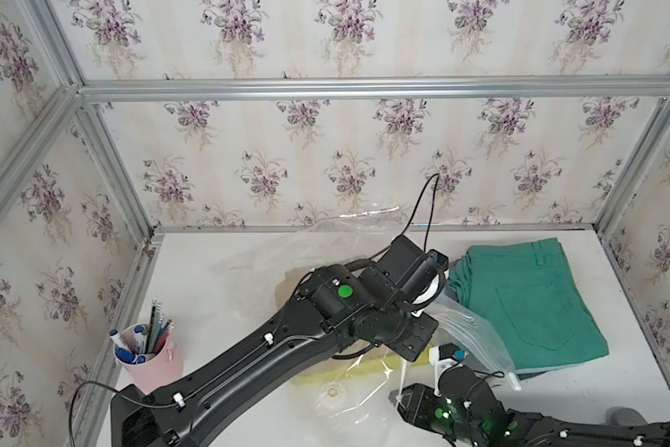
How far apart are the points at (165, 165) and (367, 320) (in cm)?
83.5
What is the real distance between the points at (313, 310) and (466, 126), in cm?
74.1
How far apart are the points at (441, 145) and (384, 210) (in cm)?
22.4
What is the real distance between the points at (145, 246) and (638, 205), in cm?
123.4
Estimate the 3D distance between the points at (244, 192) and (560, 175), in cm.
77.2
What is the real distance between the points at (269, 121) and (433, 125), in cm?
36.1
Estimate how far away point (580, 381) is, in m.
0.96
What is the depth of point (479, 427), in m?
0.67
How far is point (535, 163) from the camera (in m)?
1.14
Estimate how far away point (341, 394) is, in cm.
92.9
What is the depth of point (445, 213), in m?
1.24
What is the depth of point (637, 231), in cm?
116.5
